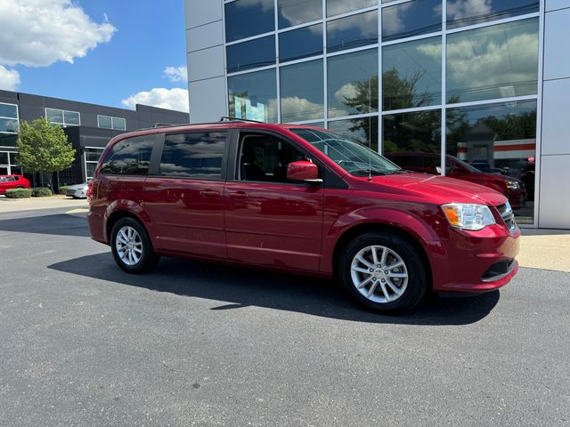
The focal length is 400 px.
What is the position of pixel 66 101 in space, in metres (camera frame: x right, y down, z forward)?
(-20.87, -10.67, 38.34)

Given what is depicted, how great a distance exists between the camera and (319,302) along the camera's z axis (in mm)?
4152

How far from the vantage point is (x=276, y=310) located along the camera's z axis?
398cm

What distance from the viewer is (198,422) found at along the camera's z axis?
2.26 m

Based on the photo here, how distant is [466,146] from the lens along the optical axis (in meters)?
8.89

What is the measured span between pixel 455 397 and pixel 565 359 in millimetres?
1073

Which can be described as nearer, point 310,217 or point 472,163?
point 310,217

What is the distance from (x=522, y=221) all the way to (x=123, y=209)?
7869 millimetres

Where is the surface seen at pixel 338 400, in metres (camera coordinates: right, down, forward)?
(0.33, 1.14, 2.44)

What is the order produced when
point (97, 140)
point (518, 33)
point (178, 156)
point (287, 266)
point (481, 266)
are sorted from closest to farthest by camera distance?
point (481, 266)
point (287, 266)
point (178, 156)
point (518, 33)
point (97, 140)

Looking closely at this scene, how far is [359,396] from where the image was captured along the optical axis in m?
2.48

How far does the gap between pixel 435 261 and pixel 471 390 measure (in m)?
1.21

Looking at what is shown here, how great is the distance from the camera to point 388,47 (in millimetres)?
9664

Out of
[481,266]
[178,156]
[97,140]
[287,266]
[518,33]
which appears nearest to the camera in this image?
[481,266]

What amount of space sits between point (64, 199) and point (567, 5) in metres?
26.4

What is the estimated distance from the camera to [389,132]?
9.78 metres

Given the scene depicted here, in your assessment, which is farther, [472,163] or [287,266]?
[472,163]

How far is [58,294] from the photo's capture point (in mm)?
4602

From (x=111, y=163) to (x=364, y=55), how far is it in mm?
7014

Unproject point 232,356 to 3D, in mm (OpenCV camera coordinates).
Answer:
(-398, 1074, 3020)

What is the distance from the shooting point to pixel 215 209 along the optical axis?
453 centimetres

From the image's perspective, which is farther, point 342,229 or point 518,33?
point 518,33

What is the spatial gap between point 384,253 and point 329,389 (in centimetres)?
150
